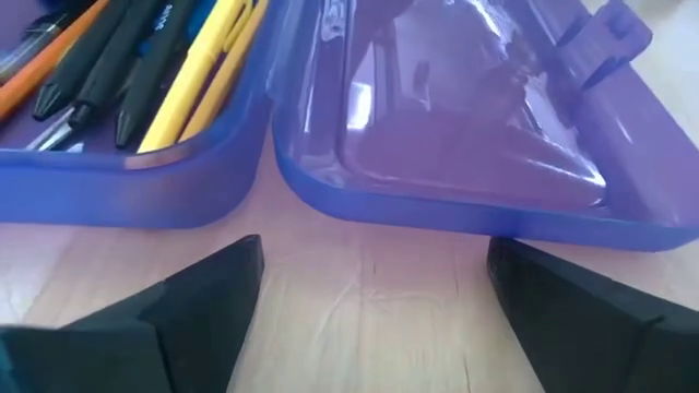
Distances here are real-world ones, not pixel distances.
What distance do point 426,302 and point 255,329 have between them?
4.9 centimetres

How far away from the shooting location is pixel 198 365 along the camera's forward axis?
0.226 ft

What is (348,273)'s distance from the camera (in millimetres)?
107

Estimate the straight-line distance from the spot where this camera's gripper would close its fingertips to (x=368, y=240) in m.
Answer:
0.008

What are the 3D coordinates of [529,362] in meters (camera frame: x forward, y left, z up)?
(0.096, -0.049, -0.045)

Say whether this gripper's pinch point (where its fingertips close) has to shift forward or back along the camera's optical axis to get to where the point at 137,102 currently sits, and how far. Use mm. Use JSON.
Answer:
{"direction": "forward", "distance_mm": 21}

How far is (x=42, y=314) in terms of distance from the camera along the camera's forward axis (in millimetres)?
97

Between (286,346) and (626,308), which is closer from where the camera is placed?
(626,308)

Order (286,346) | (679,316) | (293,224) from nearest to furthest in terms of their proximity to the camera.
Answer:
(679,316)
(286,346)
(293,224)

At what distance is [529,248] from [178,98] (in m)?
0.120

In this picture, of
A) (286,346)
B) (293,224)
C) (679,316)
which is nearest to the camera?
(679,316)

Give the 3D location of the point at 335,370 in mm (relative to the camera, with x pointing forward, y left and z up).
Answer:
(92, 3, -45)

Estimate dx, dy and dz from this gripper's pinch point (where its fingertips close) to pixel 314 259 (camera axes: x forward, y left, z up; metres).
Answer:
(0.000, 0.021, -0.001)

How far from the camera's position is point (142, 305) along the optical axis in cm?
6.3

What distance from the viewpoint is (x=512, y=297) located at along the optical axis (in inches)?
3.78

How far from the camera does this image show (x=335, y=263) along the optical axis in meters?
0.109

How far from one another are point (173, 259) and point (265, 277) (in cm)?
2.9

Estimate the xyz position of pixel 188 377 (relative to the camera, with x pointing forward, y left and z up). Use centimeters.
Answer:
(6.6, 3.0, -3.4)

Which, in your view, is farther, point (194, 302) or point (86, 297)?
point (86, 297)

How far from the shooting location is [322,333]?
9.7 centimetres

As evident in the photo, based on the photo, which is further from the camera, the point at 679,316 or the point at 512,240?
the point at 512,240

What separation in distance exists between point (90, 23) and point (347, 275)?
154 millimetres

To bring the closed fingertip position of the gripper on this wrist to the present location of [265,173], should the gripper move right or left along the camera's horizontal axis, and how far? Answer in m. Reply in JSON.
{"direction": "left", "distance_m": 0.040}

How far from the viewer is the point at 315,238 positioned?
0.113m

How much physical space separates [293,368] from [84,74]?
13.4 centimetres

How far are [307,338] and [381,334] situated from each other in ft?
0.067

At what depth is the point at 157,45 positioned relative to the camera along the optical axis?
0.143 m
